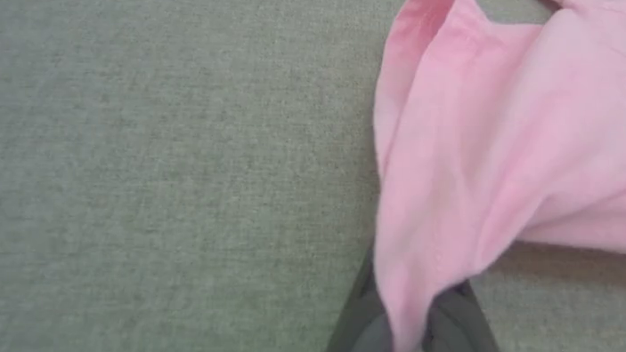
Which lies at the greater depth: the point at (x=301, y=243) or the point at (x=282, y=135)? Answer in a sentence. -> Between the point at (x=301, y=243) and the point at (x=282, y=135), the one lying at greater depth is the point at (x=282, y=135).
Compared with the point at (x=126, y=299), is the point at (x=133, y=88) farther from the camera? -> Yes.
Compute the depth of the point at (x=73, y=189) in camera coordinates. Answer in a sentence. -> From where the picture was taken, the point at (x=73, y=189) is about 5.1 in away.
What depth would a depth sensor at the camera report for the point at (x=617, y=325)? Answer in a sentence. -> The range from the camera to the point at (x=617, y=325) is 4.0 in.
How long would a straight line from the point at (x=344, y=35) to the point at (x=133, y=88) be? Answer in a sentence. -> The vector from the point at (x=344, y=35) to the point at (x=133, y=88) has a length of 3.0 in.
